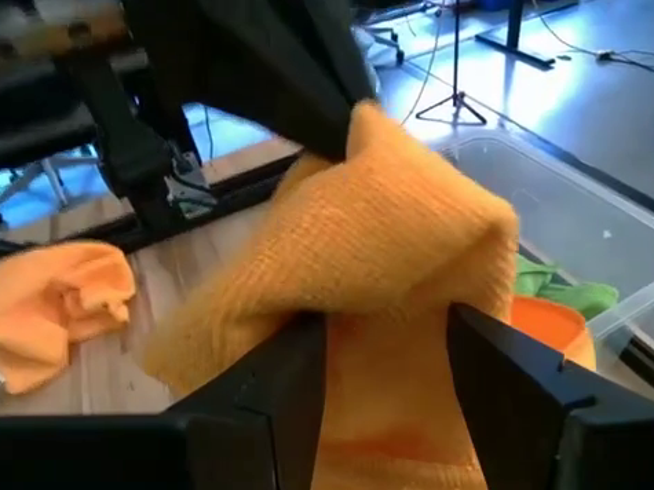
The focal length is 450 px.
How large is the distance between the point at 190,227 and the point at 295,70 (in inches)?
23.53

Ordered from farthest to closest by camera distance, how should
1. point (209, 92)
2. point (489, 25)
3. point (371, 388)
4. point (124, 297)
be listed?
1. point (489, 25)
2. point (124, 297)
3. point (209, 92)
4. point (371, 388)

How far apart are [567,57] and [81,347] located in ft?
11.393

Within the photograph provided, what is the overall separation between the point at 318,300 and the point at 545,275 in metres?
0.363

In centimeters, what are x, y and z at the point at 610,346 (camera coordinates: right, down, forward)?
(25.5, 9.1, 38.5)

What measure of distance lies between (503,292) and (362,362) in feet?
0.134

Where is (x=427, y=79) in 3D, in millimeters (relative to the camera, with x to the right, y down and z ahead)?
(703, -1158, 3079)

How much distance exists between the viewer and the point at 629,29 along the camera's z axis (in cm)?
314.7

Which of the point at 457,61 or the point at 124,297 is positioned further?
the point at 457,61

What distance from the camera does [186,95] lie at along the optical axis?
0.488ft

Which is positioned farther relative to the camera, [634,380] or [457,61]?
[457,61]

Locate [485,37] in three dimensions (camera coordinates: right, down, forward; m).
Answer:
(1.228, -1.607, 3.386)

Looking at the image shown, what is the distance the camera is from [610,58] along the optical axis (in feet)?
9.543

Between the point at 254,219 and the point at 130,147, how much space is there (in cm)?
19.7

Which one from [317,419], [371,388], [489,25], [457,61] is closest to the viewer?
[317,419]

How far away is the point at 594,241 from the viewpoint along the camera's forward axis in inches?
15.79

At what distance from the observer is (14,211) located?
7.883 feet

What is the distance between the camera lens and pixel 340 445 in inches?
4.91

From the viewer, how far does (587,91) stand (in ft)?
8.612

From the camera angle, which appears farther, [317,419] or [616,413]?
[317,419]

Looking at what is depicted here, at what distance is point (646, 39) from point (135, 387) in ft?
12.600

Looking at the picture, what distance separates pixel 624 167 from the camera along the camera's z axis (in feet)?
6.681

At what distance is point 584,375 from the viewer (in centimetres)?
6.7
